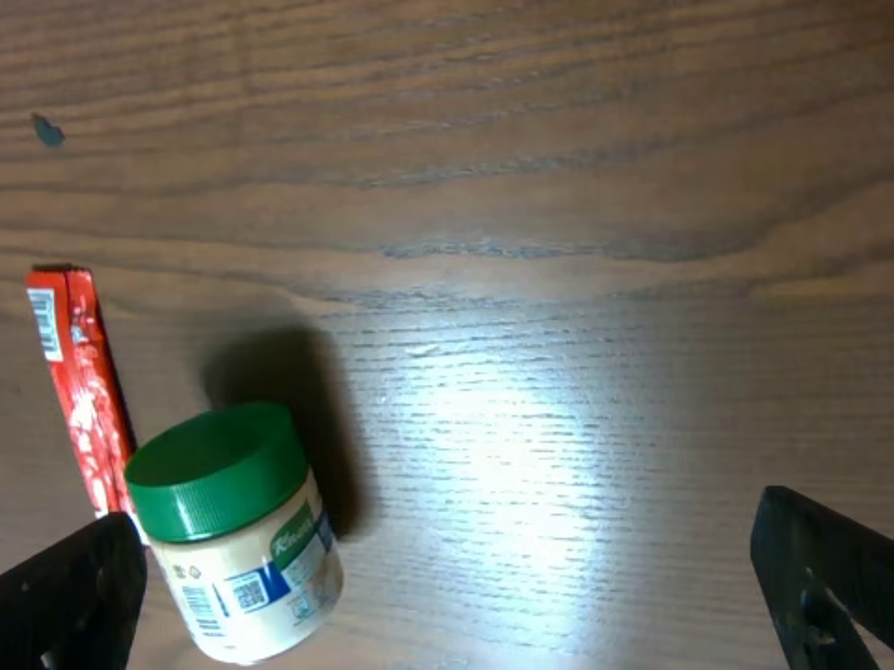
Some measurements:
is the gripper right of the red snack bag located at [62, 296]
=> yes
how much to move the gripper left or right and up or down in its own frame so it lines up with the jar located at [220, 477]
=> 7.5 centimetres to the left; 6.3 centimetres down
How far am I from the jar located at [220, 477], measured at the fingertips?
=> 13.9 centimetres
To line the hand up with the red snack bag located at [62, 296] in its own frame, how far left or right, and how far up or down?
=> 16.6 centimetres to the left; 2.5 centimetres down
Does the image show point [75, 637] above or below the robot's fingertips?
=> below
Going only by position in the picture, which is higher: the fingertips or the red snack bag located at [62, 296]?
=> the red snack bag located at [62, 296]
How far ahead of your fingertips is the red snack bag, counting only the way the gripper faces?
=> 17.7 centimetres
